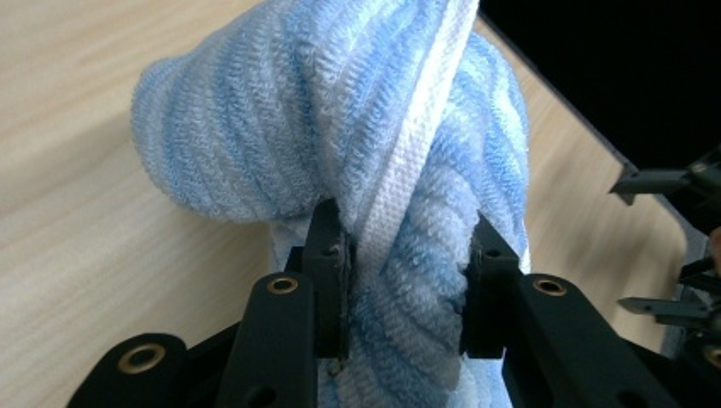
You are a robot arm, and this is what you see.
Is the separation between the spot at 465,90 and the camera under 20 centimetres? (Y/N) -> Y
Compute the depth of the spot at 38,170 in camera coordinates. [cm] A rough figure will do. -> 18 centimetres
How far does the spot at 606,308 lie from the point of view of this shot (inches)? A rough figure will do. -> 12 inches
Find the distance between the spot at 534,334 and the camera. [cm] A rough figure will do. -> 6 centimetres
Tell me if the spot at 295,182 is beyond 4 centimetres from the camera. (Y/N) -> Y
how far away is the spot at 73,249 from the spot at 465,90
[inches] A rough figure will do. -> 8 inches
